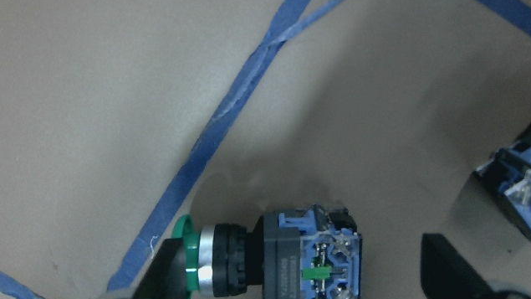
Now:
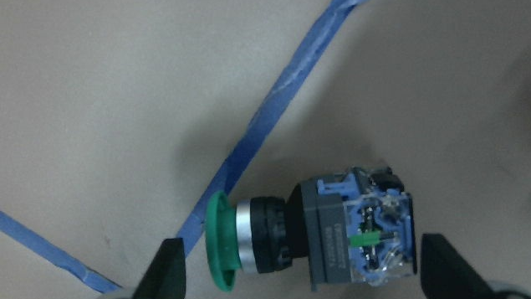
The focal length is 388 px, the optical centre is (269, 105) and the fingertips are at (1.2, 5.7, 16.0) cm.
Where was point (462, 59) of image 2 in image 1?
[381, 89]
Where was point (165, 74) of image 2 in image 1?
[111, 104]
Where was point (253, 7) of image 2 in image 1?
[194, 43]
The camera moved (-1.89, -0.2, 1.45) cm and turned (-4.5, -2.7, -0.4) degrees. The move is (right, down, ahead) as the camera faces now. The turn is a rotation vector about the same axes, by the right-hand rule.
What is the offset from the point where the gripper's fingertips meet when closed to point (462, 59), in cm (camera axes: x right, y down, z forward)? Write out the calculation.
In image 1: (381, 89)
Lens distortion: small
With the camera's turn undone = (381, 89) rotated by (4.5, 2.7, 0.4) degrees = (402, 59)
Shift in x = 402 − 462 = -60 px
Pixels from centre = 402 − 269 = 133 px
Depth = (focal length × move right − pixels from centre × move ahead) / shift = (388 × (-1.89) − 133 × 1.45) / (-60) = (-733.32 − 192.85) / (-60) = -926.17 / (-60) = 15.4 cm
Right of the camera = (x − centre x) × depth / focal length = (462 − 269) × 15.4 / 388 = 7.7 cm
Down from the camera = (y − centre y) × depth / focal length = (59 − 105) × 15.4 / 388 = -1.8 cm
From the fingertips = (right, down, depth) − fingertips = (7.7, -1.8, 15.4) − (1.2, 5.7, 16.0) = (6.5, -7.5, -0.6) cm
If I closed now, would that point be between the fingertips? no
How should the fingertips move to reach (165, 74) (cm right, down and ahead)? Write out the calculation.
In image 1: (111, 104)
Lens distortion: small
With the camera's turn undone = (111, 104) rotated by (4.5, 2.7, 0.4) degrees = (132, 73)
Shift in x = 132 − 165 = -33 px
Pixels from centre = 132 − 269 = -137 px
Depth = (focal length × move right − pixels from centre × move ahead) / shift = (388 × (-1.89) − (-137) × 1.45) / (-33) = (-733.32 − (-198.65)) / (-33) = -534.67 / (-33) = 16.2 cm
Right of the camera = (x − centre x) × depth / focal length = (165 − 269) × 16.2 / 388 = -4.3 cm
Down from the camera = (y − centre y) × depth / focal length = (74 − 105) × 16.2 / 388 = -1.3 cm
From the fingertips = (right, down, depth) − fingertips = (-4.3, -1.3, 16.2) − (1.2, 5.7, 16.0) = (-5.5, -7.0, 0.2) cm
If I closed now, would that point be between the fingertips? no
